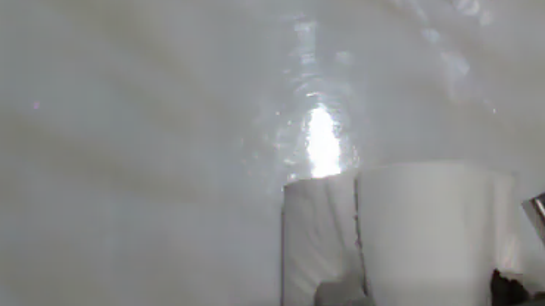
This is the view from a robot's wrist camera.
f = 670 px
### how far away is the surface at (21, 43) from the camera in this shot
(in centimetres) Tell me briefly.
Around 30.3 cm.

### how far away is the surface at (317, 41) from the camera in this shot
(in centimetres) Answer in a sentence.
The surface at (317, 41) sits about 30.0 cm away.

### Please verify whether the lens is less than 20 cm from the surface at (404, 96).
no

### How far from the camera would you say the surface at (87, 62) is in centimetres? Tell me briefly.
Estimated at 30.1 cm.

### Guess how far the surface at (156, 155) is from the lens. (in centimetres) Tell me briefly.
About 29.5 cm from the camera.

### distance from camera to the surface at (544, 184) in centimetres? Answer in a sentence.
The depth is 28.8 cm.

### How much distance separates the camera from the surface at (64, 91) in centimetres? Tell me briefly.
Maybe 30.0 cm.

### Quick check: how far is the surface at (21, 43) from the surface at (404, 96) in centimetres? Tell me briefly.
17.2 cm

